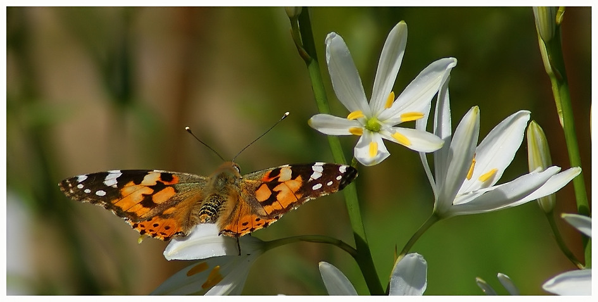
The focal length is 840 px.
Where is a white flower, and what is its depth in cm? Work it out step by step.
Pixel: (483, 165)
Endpoints: (416, 126), (556, 190)
Size in the image = sqrt((556 - 416)^2 + (190 - 126)^2) = 154 px
Actual size: about 2.9 cm
Depth = focal length * actual size / size in the image = 840 * 2.9 / 154 = 15.8 cm
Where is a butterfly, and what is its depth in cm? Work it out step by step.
Pixel: (207, 197)
Endpoints: (66, 194), (357, 174)
Size in the image = sqrt((357 - 66)^2 + (194 - 174)^2) = 292 px
Actual size: about 5.8 cm
Depth = focal length * actual size / size in the image = 840 * 5.8 / 292 = 16.7 cm
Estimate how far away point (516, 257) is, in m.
0.248
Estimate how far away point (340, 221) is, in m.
0.253
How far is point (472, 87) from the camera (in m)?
0.252
